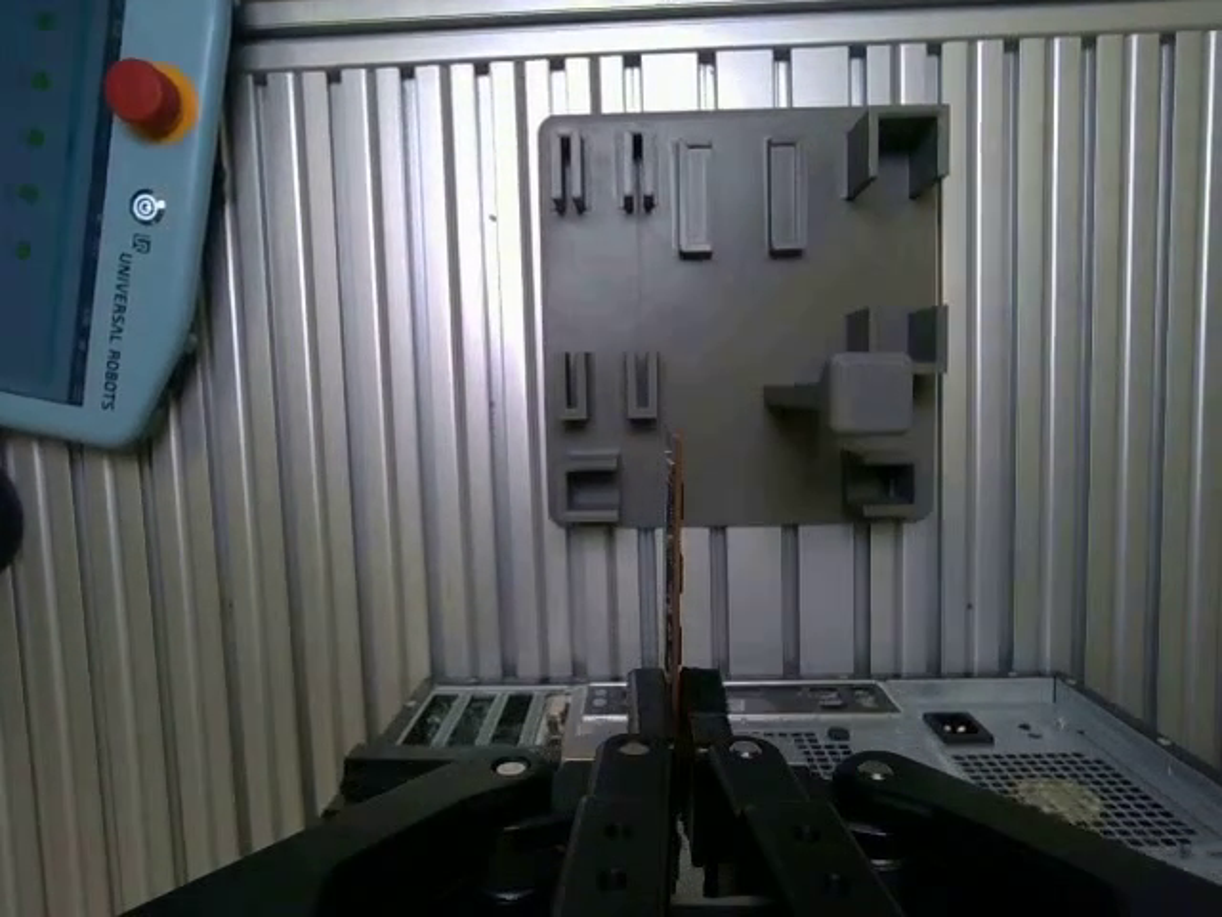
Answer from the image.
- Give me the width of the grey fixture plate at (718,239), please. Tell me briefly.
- Approximately 0.200 metres.
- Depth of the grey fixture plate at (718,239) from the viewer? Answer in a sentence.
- The depth is 0.392 metres.
